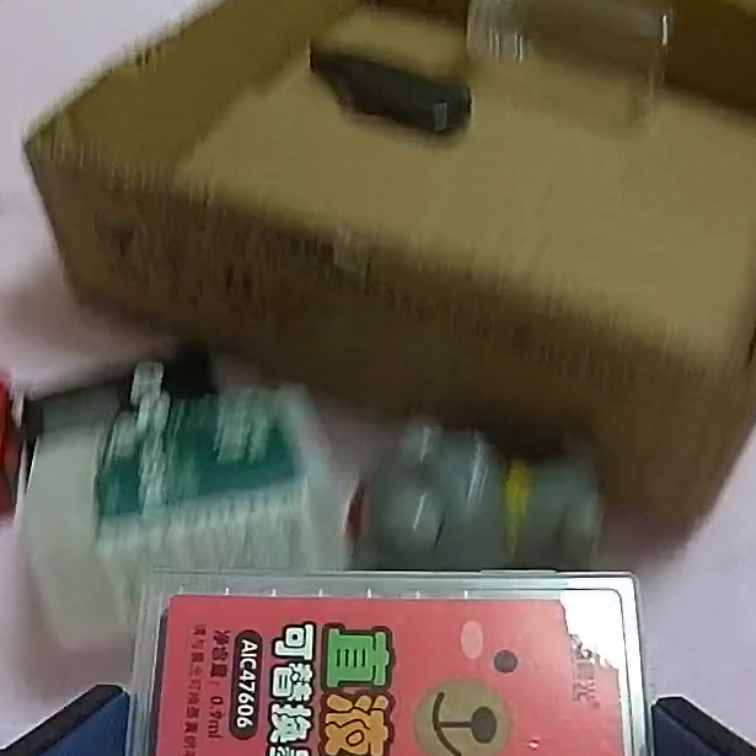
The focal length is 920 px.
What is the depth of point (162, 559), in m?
0.231
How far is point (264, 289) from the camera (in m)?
0.283
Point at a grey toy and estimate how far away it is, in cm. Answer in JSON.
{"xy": [446, 500], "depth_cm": 25.0}
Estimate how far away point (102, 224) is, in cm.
29.4
